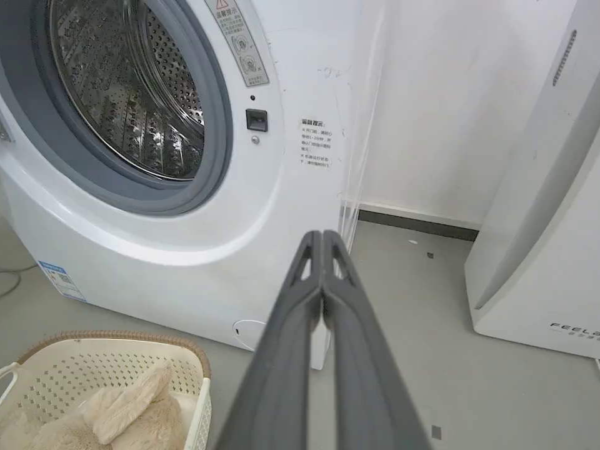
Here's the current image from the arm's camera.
Q: Which of the two, the point seen at (124, 406) or pixel (459, 50), is further from the camera? Reply in plain English.
A: Of the two, the point seen at (124, 406) and pixel (459, 50), the farther is pixel (459, 50).
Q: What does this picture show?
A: A dark gripper points into a room with a grey floor, where a white washer with its round drum open stands near a cream basket of fluffy beige items and another white unit on the right.
Q: How far apart are pixel (351, 53) and the point seen at (124, 406) in real space, point to point? Reply in plain English.
A: Measured point to point, pixel (351, 53) and the point seen at (124, 406) are 499 mm apart.
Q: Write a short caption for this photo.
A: A robot gripper faces a white front-loading washing machine with a laundry basket beside it.
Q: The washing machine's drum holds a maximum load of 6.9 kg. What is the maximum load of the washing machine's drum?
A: The drum's maximum load is 6.9 kg.
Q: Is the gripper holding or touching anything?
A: No, nothing.
Q: Quick one: depth of the washing machine seen at (168, 249)? Reply in plain English.
A: The washing machine seen at (168, 249) is at a depth of 506 mm.
